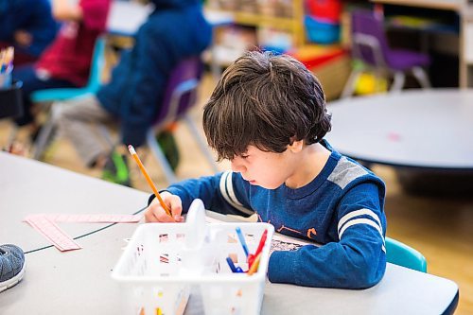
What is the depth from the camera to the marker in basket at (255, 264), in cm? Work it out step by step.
Edge pixels: (261, 253), (250, 275)
True span across the view ≈ 3.1 cm
Span in pixels = √((261 − 250)² + (275 − 253)²) = 25 px
Focal length ≈ 1160 px
Depth = focal length × true span / span in pixels = 1160 × 3.1 / 25 = 143.8 cm
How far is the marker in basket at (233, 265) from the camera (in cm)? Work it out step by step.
Edge pixels: (226, 257), (242, 273)
True span across the view ≈ 3.0 cm
Span in pixels = √((242 − 226)² + (273 − 257)²) = 23 px
Depth = focal length × true span / span in pixels = 1160 × 3.0 / 23 = 151.3 cm
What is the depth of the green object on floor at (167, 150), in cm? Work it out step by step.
Edge pixels: (159, 132), (175, 171)
True span across the view ≈ 13.9 cm
Span in pixels = √((175 − 159)² + (171 − 132)²) = 42 px
Depth = focal length × true span / span in pixels = 1160 × 13.9 / 42 = 383.9 cm
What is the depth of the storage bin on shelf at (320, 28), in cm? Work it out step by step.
Edge pixels: (304, 26), (340, 36)
True span across the view ≈ 17.2 cm
Span in pixels = √((340 − 304)² + (36 − 26)²) = 37 px
Depth = focal length × true span / span in pixels = 1160 × 17.2 / 37 = 539.2 cm
